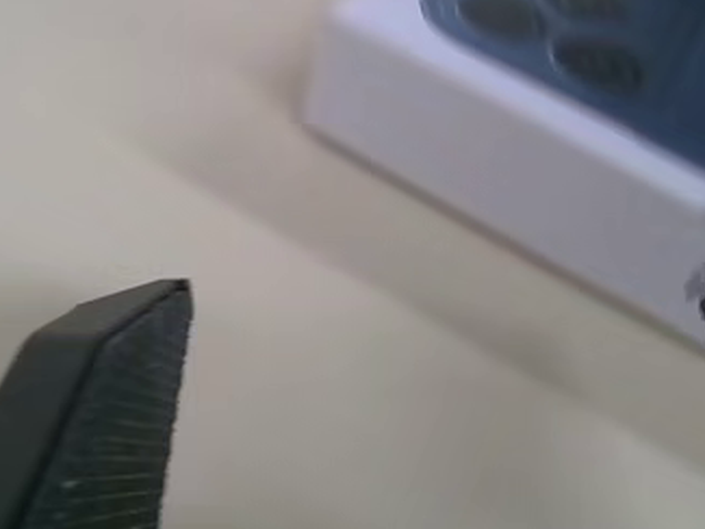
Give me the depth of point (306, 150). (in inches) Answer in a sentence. Looking through the camera, point (306, 150) is about 7.0 inches away.
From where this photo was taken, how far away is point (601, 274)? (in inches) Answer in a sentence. The distance from the camera to point (601, 274) is 6.1 inches.
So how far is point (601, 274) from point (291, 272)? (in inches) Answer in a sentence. The vector from point (601, 274) to point (291, 272) has a length of 2.2 inches.
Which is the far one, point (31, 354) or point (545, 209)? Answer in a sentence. From the camera's viewpoint, the farther of point (31, 354) and point (545, 209) is point (545, 209).
